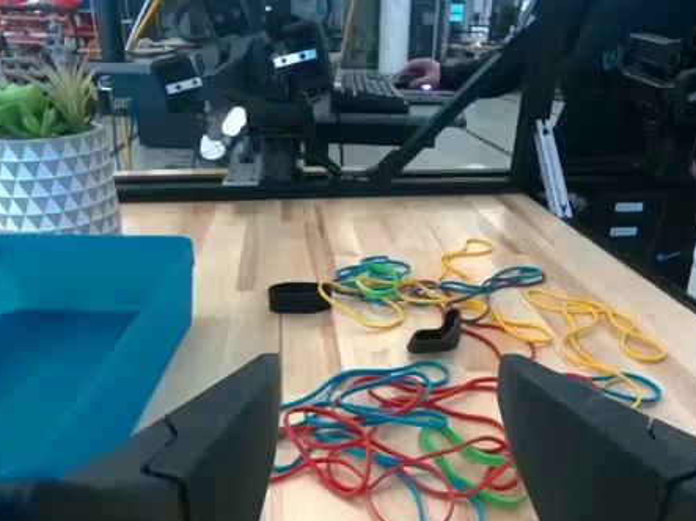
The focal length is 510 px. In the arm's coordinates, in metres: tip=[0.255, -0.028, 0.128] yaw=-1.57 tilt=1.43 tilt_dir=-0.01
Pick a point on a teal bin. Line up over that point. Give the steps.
Teal bin: at (7, 347)
Going straight down, the gripper lands: below the picture
Error right in the picture ~ -0.215 m
Error up in the picture ~ 0.169 m
Picture right, in the arm's axes = (cos(yaw), sin(yaw)) = (cos(-1.57), sin(-1.57)) = (0.001, -1.000)
Picture up, in the arm's axes = (-sin(yaw), cos(yaw)) = (1.000, 0.001)
Move = error right * picture right + error up * picture up = -0.215 * (0.001, -1.000) + 0.169 * (1.000, 0.001) = (0.169, 0.215) m
Goal = tip + move = (0.255, -0.028) + (0.169, 0.215) = (0.424, 0.187) m
Distance to move = sqrt(0.169**2 + 0.215**2) = 0.273 m
Already lined up (within 0.02 m)? 0.273 >= 0.02, so no
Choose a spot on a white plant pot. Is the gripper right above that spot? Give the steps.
White plant pot: at (43, 178)
Going straight down, the gripper lands: below the picture
Error right in the picture ~ -0.263 m
Error up in the picture ~ 0.331 m
Picture right, in the arm's axes = (cos(yaw), sin(yaw)) = (cos(-1.57), sin(-1.57)) = (0.001, -1.000)
Picture up, in the arm's axes = (-sin(yaw), cos(yaw)) = (1.000, 0.001)
Move = error right * picture right + error up * picture up = -0.263 * (0.001, -1.000) + 0.331 * (1.000, 0.001) = (0.331, 0.263) m
Goal = tip + move = (0.255, -0.028) + (0.331, 0.263) = (0.586, 0.235) m
Distance to move = sqrt(0.331**2 + 0.263**2) = 0.423 m
Lined up (within 0.02 m)? 0.423 >= 0.02, so no
